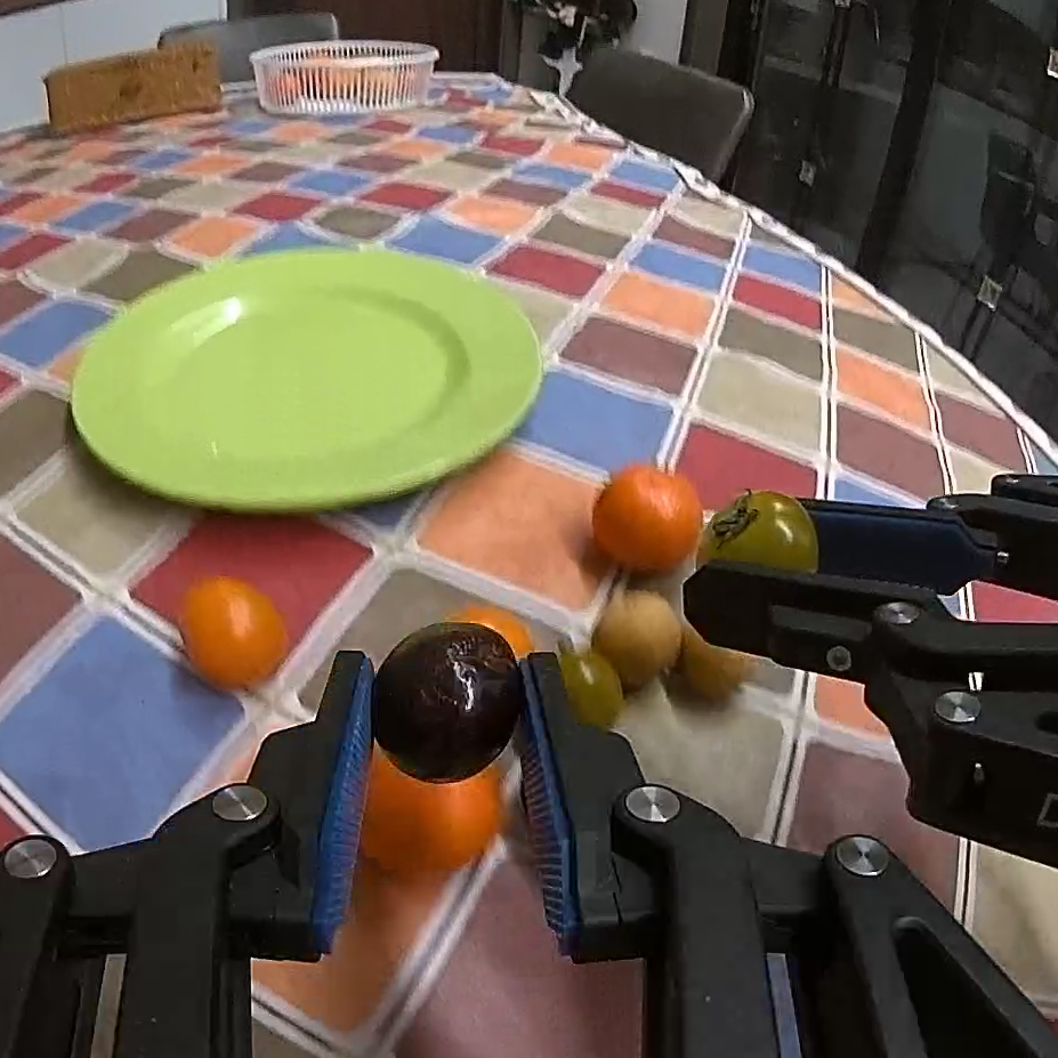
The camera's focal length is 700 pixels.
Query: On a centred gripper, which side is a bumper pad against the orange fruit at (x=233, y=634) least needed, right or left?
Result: Right.
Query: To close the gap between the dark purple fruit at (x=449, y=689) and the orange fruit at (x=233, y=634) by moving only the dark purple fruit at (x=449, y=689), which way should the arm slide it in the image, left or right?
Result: Left.
